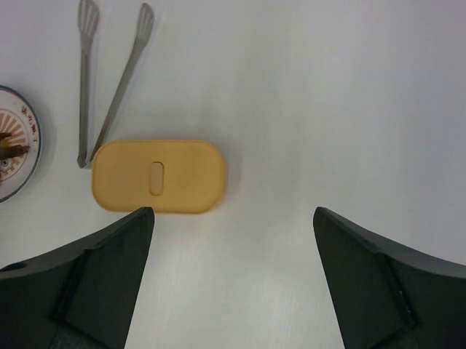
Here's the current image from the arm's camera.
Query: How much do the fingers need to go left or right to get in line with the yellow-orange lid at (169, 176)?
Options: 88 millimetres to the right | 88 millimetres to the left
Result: 88 millimetres to the left
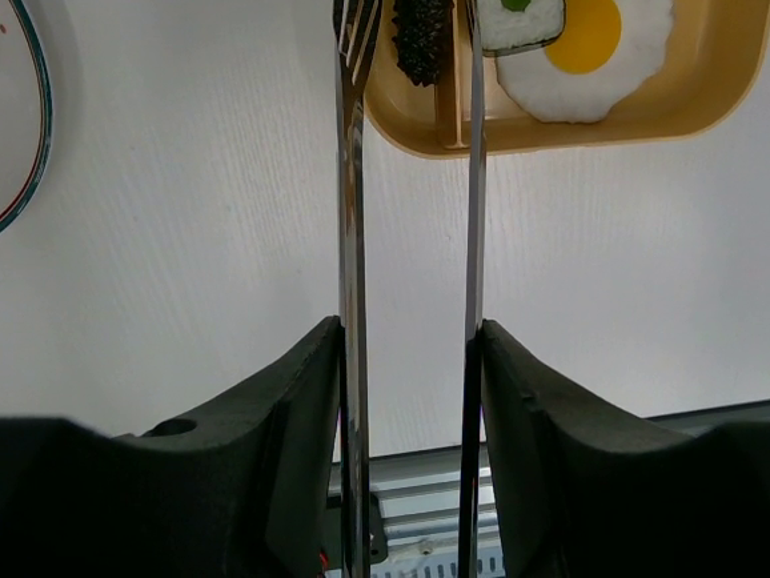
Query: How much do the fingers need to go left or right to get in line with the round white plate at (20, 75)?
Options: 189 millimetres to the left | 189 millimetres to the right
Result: 189 millimetres to the left
